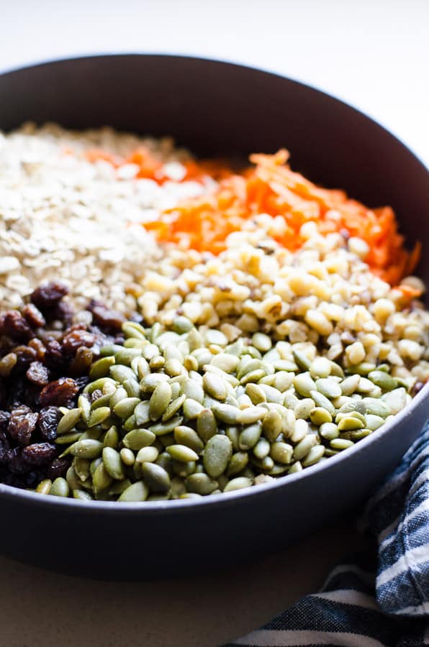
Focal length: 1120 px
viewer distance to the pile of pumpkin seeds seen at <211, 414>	14.9 in
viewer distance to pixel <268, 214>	19.1 in
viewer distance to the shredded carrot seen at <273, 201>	19.0 in
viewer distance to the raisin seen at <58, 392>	15.8 in
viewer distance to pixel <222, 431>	15.0 in
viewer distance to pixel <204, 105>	20.6 in
